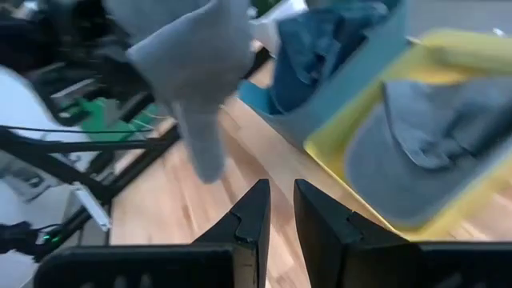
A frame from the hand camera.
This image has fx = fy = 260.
<question>I'd like to know the vertical offset, gripper frame, from my fingers' line to the yellow tray located at (454, 55).</question>
<answer>up: 4.7 centimetres</answer>
<question>how far away is the yellow tray located at (454, 55) from the camera in this shot</question>
<answer>36.5 centimetres</answer>
<question>hmm, the yellow tray located at (454, 55)... left of my hand or right?</question>
<answer>right</answer>
